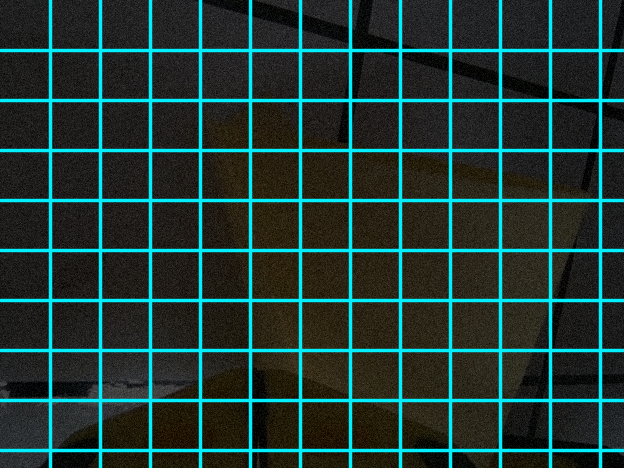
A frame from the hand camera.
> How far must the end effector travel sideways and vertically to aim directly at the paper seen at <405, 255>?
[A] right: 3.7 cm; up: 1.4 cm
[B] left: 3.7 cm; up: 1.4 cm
A
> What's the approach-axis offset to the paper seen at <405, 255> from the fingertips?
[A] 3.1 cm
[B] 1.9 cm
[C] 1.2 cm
A
